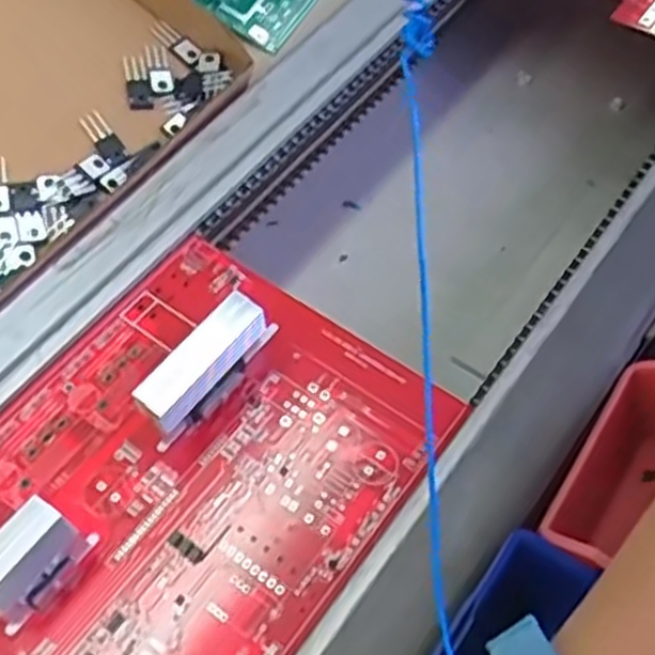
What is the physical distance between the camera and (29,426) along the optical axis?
442mm

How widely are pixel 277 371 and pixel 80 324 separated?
0.119 meters

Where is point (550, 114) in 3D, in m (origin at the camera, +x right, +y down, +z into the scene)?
(0.197, -0.188, 0.729)

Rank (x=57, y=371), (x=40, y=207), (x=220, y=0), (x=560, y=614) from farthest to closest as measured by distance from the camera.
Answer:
1. (x=220, y=0)
2. (x=40, y=207)
3. (x=57, y=371)
4. (x=560, y=614)

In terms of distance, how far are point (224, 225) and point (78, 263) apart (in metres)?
0.093

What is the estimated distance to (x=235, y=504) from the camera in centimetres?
41.4

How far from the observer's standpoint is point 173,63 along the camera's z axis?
0.574 meters

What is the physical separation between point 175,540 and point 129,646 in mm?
51

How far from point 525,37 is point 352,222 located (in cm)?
21.0

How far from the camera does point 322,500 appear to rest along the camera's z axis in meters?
0.414

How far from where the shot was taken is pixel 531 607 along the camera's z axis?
0.370m

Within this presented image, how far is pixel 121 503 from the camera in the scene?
418 millimetres

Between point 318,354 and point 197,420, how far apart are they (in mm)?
75

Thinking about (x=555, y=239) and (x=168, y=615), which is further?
(x=555, y=239)

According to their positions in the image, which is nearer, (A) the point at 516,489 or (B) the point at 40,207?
(A) the point at 516,489

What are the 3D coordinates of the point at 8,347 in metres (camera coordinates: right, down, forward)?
(-0.176, 0.011, 0.461)

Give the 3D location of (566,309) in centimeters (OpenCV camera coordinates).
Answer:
(13.1, -1.0, 45.6)

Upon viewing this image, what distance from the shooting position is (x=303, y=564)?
0.398 meters

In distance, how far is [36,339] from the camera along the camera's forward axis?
1.534ft

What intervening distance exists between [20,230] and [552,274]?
0.378 m

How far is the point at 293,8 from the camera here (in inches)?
24.79

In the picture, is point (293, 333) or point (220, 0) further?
point (220, 0)

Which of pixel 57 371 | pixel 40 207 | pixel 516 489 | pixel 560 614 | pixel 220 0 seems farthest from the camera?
pixel 220 0
